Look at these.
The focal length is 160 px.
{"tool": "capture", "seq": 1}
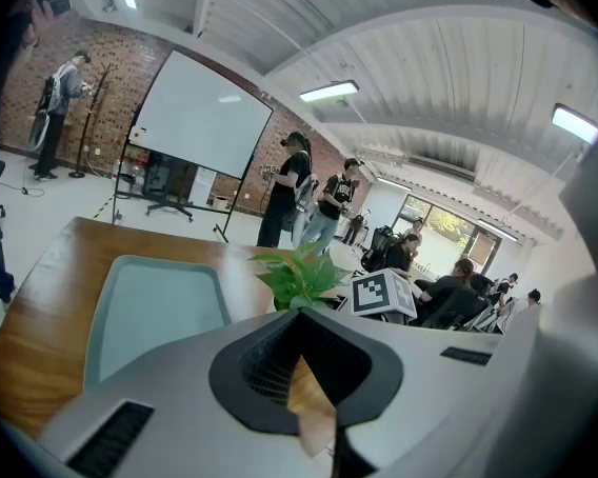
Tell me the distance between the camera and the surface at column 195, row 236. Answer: 182 centimetres
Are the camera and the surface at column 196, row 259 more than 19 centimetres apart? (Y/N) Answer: Y
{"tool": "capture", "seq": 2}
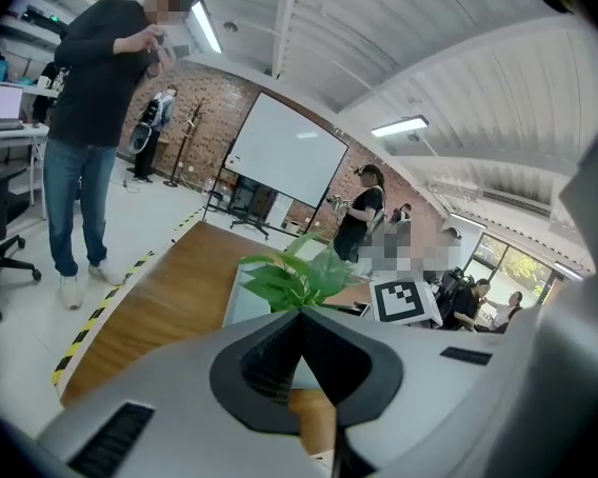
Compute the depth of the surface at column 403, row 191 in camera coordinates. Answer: 398 centimetres
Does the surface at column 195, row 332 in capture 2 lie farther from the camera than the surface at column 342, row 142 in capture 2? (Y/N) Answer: N
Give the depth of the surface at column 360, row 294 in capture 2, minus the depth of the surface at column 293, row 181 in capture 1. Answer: -70 centimetres
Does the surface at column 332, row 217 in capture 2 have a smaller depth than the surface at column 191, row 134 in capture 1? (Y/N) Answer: N
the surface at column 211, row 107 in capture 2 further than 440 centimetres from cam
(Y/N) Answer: N
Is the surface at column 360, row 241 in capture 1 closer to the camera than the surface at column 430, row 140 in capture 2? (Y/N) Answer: N
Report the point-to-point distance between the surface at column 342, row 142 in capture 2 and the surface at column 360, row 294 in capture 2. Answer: 190 centimetres
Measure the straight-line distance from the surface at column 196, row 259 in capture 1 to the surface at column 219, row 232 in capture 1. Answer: 186 centimetres
